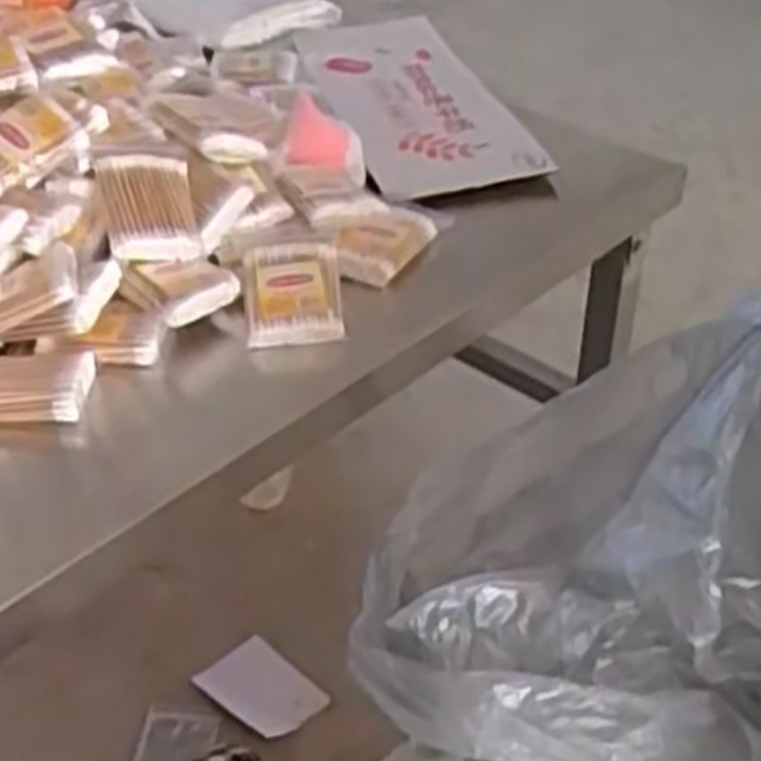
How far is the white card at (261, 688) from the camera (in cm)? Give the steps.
Endpoints: (223, 657), (302, 725)
Actual span ≈ 9.8 cm
Span in pixels = √((302 - 223)² + (725 - 657)²) = 104 px
Focal length ≈ 1140 px
Distance = focal length × actual span / span in pixels = 1140 × 9.8 / 104 = 107.4 cm
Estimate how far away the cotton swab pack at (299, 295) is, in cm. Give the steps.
Endpoints: (294, 243), (294, 347)
Actual span ≈ 6.4 cm
Span in pixels = 347 - 243 = 104 px
Distance = focal length × actual span / span in pixels = 1140 × 6.4 / 104 = 70.2 cm
